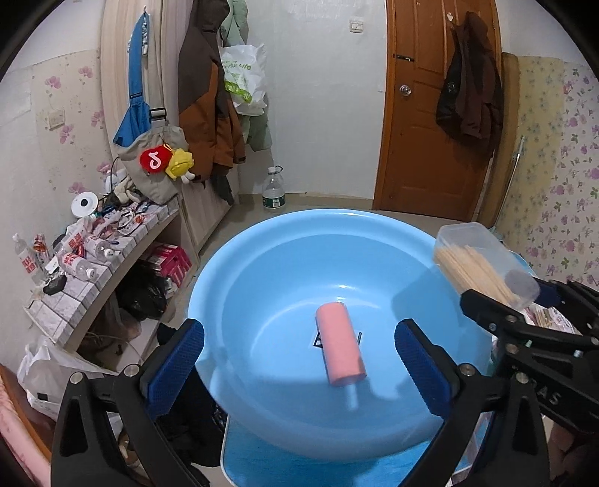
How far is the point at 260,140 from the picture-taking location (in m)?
1.203

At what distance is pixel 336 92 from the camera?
1.163 meters

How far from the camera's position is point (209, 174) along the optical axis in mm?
913

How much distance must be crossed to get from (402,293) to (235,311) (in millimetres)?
191

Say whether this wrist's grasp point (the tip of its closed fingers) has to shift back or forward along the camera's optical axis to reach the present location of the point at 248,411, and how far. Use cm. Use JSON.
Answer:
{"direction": "back", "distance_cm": 2.9}

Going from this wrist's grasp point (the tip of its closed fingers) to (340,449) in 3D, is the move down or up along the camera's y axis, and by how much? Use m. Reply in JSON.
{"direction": "down", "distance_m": 0.064}

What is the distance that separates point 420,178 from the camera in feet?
4.672

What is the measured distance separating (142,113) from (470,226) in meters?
1.007

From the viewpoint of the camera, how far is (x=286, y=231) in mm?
266

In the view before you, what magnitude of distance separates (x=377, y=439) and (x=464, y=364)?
0.064m

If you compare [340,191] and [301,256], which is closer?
[301,256]

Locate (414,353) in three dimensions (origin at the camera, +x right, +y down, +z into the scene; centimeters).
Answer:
(5.0, 4.3, 8.4)

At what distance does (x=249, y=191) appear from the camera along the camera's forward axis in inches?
66.29

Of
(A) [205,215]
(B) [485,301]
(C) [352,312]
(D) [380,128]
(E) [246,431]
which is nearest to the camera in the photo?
(B) [485,301]

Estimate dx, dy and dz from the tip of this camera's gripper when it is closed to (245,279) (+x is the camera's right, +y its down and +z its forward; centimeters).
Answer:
(-5.5, -0.8, 10.0)

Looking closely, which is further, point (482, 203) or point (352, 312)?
point (482, 203)

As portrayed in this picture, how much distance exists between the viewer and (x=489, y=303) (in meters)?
0.104

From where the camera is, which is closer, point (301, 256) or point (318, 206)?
point (301, 256)

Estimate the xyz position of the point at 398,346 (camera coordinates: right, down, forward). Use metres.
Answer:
(0.050, 0.047, 0.102)

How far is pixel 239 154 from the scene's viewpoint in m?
1.017

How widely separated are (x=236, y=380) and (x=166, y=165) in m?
0.842

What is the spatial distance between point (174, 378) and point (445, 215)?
6.451 feet

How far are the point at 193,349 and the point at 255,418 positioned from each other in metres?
0.051

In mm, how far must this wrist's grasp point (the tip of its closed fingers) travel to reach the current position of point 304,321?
138

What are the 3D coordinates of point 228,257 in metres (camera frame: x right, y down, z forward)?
(-0.068, 0.004, 0.216)

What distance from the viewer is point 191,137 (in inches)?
30.64

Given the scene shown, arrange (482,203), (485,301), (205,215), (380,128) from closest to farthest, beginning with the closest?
1. (485,301)
2. (205,215)
3. (380,128)
4. (482,203)
